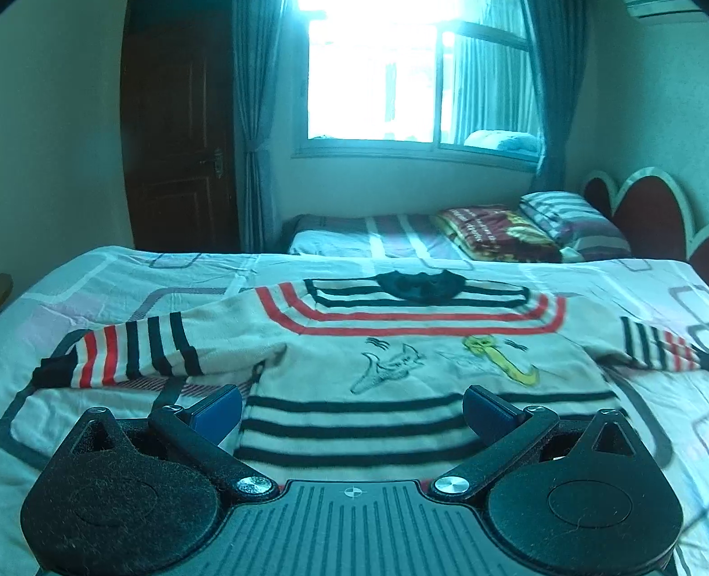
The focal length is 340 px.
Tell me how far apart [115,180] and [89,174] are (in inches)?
10.33

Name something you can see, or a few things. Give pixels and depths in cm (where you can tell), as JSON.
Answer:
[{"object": "small cream sweater", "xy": [399, 356], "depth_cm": 41.5}, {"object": "window", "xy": [399, 86]}, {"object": "dark door", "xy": [182, 153], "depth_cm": 182.3}]

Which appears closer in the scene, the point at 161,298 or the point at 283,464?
the point at 283,464

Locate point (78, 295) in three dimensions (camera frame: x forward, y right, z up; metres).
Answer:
(0.479, -0.527, -0.005)

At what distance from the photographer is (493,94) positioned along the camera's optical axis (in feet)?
6.78

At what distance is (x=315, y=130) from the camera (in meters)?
1.97

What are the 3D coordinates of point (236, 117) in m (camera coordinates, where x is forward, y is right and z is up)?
(1.747, -0.707, 1.037)

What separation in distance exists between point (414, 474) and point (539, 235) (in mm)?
1562

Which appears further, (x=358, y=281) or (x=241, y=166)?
(x=241, y=166)

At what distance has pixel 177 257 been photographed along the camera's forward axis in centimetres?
66.0

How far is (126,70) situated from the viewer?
150.4 centimetres

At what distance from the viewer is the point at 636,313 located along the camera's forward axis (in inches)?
19.91

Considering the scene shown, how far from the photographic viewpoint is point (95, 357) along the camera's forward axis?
0.36 metres

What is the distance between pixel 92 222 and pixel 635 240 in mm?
3324

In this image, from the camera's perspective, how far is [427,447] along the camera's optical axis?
28.3 centimetres

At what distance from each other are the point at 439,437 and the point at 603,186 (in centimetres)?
233.0

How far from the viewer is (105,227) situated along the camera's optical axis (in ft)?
5.66
